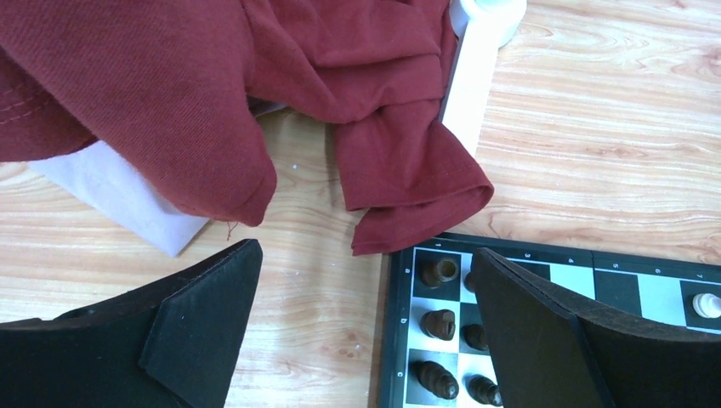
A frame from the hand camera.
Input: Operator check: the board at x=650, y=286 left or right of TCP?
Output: right
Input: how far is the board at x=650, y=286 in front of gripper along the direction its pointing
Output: 4.2cm
